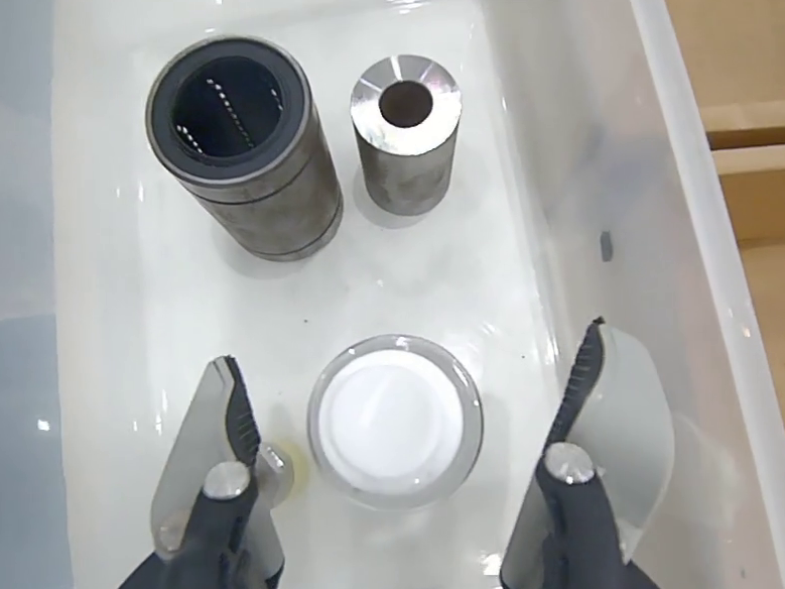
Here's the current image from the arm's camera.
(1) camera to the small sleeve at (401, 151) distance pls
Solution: approximately 16.0 cm
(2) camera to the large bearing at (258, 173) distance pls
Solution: approximately 14.0 cm
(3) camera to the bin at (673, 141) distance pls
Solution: approximately 11.1 cm
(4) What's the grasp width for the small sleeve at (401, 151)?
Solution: approximately 3.4 cm
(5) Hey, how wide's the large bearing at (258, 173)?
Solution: approximately 4.7 cm
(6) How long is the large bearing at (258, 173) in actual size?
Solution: approximately 7.7 cm
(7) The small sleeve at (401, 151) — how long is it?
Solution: approximately 6.0 cm
